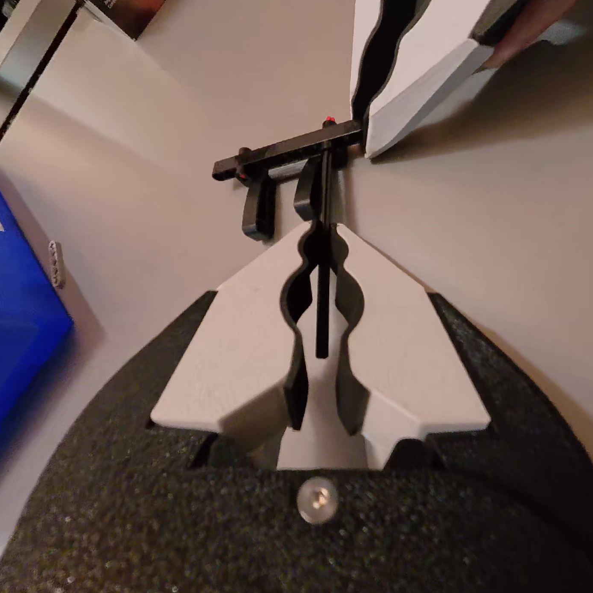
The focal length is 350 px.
1. From where the camera sits, does the black beam at <288, 149> lie nearer than the pale table at <534, 252>?
no
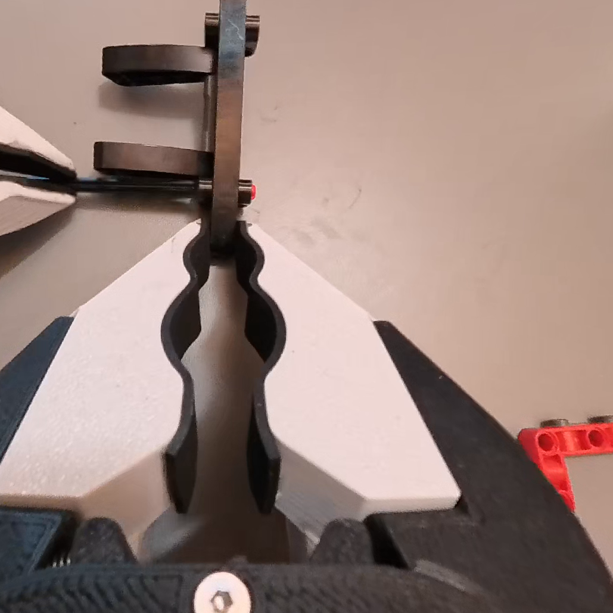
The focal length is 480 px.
2. From where the camera sits, does the surface at <316, 70> lie nearer than the red pin at <252, 192>?
no
